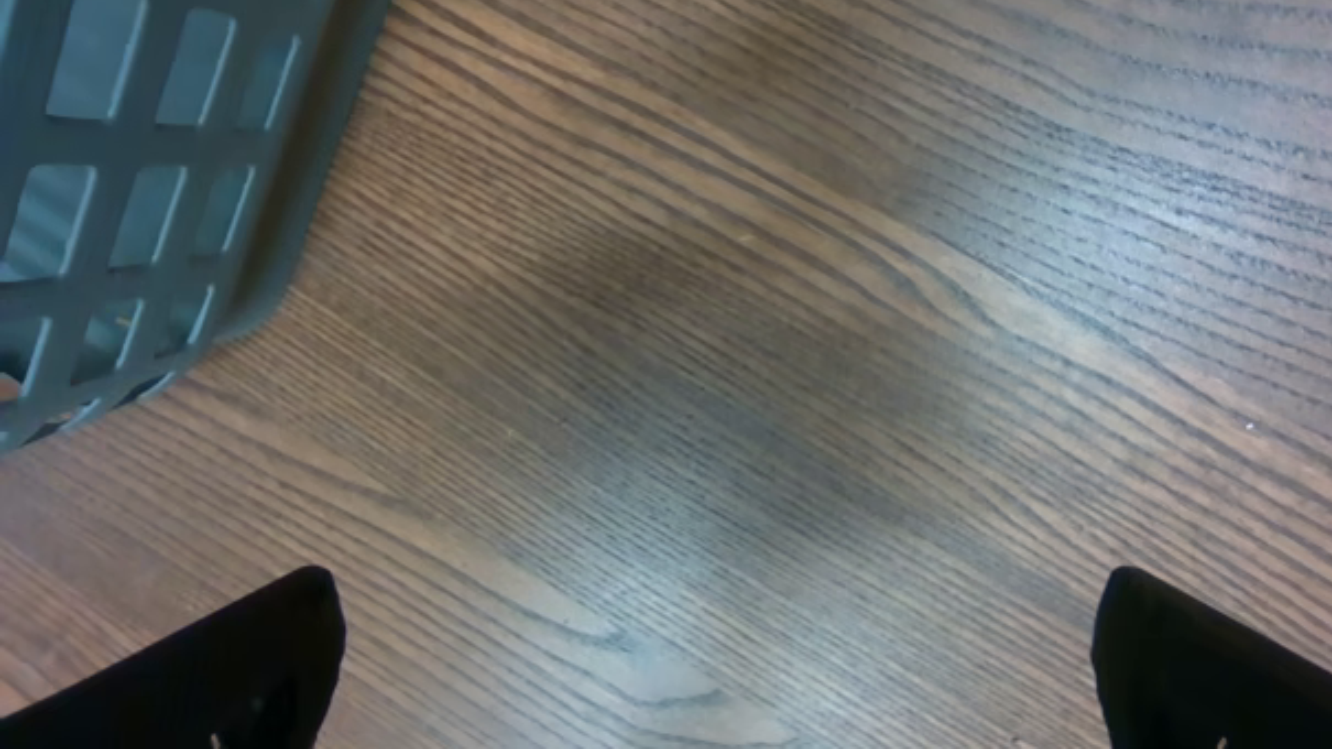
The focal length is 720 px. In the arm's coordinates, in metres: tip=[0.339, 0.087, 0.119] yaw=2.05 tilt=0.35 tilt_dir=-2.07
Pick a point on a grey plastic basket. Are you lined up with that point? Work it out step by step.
Grey plastic basket: pixel (183, 58)
Where the gripper would land: (789, 396)
Error right in the image ≈ -0.134 m
Error up in the image ≈ 0.088 m
Image right, in the arm's axes = (cos(yaw), sin(yaw)) = (cos(2.05), sin(2.05)) = (-0.461, 0.887)
Image up, in the arm's axes = (-sin(yaw), cos(yaw)) = (-0.887, -0.461)
Move = error right * image right + error up * image up = -0.134 * (-0.461, 0.887) + 0.088 * (-0.887, -0.461) = (-0.016, -0.159) m
Target = tip + move = (0.339, 0.087) + (-0.016, -0.159) = (0.323, -0.072) m
Distance to move = sqrt((-0.016)^2 + (-0.159)^2) = 0.160 m
Lined up (within 0.02 m)? 0.160 >= 0.02, so no
